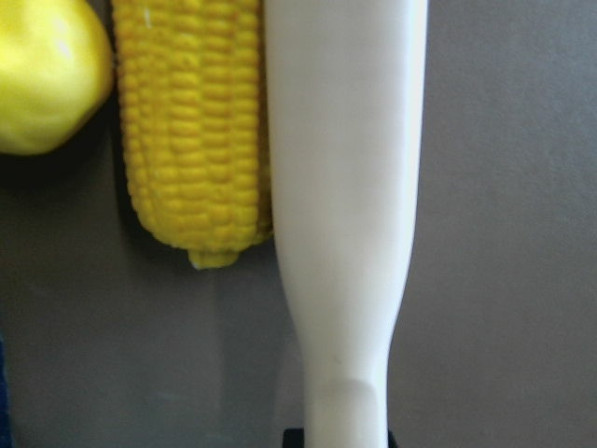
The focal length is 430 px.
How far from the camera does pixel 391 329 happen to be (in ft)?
0.416

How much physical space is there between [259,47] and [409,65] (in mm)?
43

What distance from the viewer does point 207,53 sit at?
0.405 ft

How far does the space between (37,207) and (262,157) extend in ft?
0.312

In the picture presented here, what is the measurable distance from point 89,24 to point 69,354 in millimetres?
131

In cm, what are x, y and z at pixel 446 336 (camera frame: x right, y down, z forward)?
(6.9, 5.3, 20.2)

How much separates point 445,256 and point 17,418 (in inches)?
7.94

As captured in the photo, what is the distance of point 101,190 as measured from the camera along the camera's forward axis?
0.544 ft

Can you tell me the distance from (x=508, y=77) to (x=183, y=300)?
15.8 centimetres

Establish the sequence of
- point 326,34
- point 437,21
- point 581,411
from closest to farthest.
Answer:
1. point 326,34
2. point 437,21
3. point 581,411

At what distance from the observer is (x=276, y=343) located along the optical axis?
0.193 meters

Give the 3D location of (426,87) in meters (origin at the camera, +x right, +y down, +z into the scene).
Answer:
(0.049, -0.052, 0.166)

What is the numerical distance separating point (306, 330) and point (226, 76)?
0.255ft

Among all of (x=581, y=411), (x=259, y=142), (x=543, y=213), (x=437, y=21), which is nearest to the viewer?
(x=259, y=142)

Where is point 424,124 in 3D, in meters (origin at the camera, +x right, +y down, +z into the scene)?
(0.049, -0.039, 0.170)

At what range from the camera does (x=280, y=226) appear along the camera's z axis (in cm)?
12.5

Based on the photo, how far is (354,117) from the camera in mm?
112

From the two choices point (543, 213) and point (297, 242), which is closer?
point (297, 242)

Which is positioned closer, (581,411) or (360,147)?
(360,147)

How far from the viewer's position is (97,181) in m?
0.165

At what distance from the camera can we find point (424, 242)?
186 millimetres

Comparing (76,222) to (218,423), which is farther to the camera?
(218,423)

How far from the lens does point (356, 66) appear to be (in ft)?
0.359
